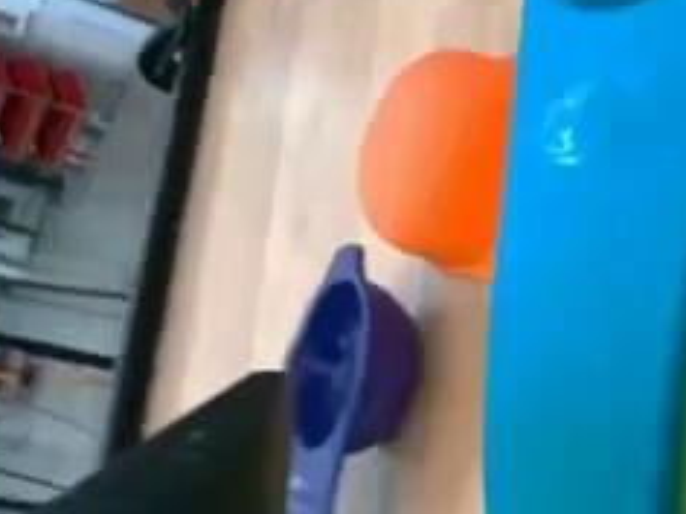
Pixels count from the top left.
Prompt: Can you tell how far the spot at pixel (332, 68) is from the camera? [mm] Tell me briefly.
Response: Close to 418 mm.

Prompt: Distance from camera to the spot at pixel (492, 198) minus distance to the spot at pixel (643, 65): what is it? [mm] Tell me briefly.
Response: By about 147 mm.

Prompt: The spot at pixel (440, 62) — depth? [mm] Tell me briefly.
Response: About 251 mm from the camera.

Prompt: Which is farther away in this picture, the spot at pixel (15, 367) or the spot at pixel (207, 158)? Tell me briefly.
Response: The more distant is the spot at pixel (15, 367).

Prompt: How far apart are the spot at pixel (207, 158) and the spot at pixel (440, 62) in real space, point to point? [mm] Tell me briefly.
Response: 363 mm

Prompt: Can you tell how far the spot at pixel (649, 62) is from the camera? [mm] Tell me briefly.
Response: Close to 84 mm.

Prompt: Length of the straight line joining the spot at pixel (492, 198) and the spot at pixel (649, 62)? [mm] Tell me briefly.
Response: Straight line: 149 mm.

